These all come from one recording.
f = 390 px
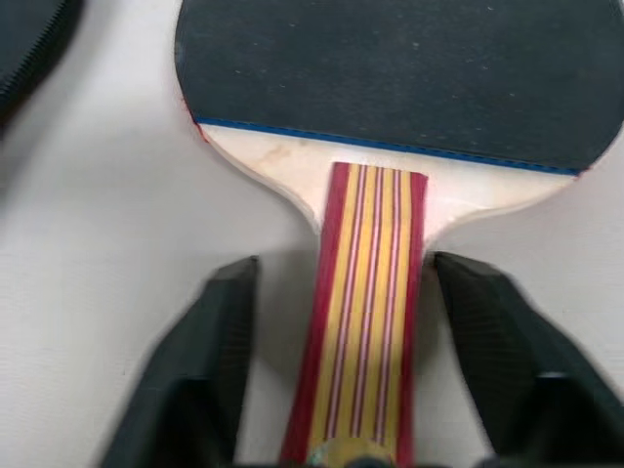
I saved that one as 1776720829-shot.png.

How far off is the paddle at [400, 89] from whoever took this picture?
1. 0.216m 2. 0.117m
2
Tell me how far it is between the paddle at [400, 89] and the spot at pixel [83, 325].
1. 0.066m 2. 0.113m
2
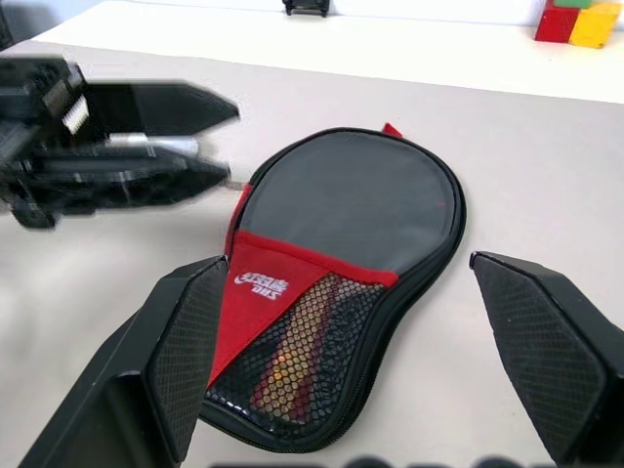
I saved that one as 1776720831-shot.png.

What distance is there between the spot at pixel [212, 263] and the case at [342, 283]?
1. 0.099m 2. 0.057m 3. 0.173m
3
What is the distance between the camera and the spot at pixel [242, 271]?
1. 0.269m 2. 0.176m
1
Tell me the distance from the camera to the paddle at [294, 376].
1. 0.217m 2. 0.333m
1
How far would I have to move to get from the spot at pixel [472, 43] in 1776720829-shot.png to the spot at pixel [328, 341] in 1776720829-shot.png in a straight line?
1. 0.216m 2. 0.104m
2
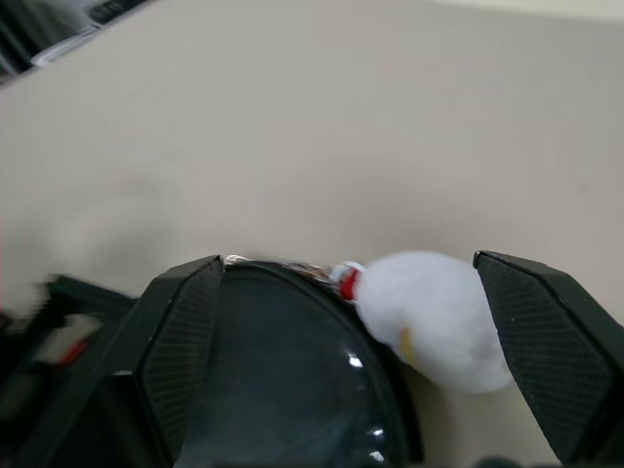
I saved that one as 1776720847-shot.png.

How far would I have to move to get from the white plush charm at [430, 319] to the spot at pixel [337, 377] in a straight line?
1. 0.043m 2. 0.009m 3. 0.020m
1
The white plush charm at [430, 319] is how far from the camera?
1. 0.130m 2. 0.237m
1
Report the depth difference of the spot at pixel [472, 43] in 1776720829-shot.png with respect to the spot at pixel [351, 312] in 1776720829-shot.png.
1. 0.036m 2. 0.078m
1
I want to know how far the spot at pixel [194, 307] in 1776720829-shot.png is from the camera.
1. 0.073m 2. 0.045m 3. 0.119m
1
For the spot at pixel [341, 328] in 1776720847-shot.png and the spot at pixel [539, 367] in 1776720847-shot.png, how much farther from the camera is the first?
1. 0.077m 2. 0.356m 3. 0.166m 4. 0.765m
1
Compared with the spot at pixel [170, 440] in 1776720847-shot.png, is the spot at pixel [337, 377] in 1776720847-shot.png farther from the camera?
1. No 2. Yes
2
